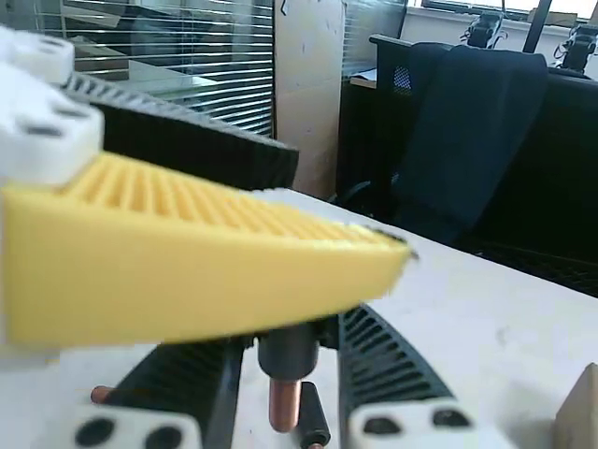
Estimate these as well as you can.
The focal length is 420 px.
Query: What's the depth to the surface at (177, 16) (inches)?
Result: 35.3 in
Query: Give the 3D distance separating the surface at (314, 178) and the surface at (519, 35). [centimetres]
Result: 95.4 cm
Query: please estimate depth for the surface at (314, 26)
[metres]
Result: 1.238 m
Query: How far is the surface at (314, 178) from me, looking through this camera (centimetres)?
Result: 154.7 cm
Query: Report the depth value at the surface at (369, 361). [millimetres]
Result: 94 mm
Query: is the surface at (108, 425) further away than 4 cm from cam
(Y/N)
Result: Y
